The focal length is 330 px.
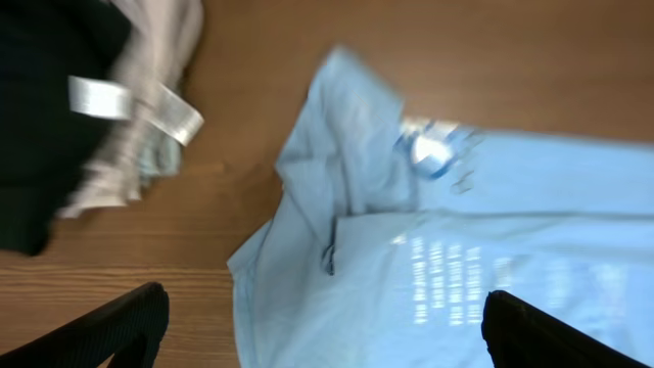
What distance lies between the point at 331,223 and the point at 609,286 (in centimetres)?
32.4

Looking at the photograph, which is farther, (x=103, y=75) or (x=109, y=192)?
(x=109, y=192)

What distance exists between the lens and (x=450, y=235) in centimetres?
37.6

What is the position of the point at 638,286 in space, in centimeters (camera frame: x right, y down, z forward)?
(35.1, 11.5, 37.2)

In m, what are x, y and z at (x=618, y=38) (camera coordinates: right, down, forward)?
(0.325, -0.164, 0.368)

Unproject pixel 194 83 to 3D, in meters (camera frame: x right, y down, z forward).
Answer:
(-0.154, -0.118, 0.381)

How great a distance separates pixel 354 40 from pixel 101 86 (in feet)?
0.83

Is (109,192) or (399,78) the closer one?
(109,192)

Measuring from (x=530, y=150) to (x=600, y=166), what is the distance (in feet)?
0.26

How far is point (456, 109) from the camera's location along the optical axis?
0.37 m

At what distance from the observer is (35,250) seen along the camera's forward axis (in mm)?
290

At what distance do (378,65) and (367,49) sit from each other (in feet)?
0.07

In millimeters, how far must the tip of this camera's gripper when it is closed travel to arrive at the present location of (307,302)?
304

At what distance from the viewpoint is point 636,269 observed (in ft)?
1.22

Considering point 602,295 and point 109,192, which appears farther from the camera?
point 602,295

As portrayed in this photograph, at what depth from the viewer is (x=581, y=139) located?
0.37m

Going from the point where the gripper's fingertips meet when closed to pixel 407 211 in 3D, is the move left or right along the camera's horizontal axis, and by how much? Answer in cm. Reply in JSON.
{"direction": "right", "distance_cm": 9.1}

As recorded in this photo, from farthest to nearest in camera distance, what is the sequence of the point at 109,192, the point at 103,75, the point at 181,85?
the point at 181,85 > the point at 109,192 > the point at 103,75

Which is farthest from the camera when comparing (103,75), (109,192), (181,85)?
(181,85)

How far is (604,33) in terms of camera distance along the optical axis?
36.8cm

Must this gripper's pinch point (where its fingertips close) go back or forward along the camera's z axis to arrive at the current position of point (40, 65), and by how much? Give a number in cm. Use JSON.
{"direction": "forward", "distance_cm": 14.5}

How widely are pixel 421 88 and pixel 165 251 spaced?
0.35 m

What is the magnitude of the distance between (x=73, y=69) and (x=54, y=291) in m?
0.29

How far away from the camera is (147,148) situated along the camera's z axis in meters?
0.33

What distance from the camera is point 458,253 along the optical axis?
1.236ft

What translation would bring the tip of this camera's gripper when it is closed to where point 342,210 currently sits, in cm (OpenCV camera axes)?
(1.8, -0.5, 28.4)

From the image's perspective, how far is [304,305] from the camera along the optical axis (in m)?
0.38
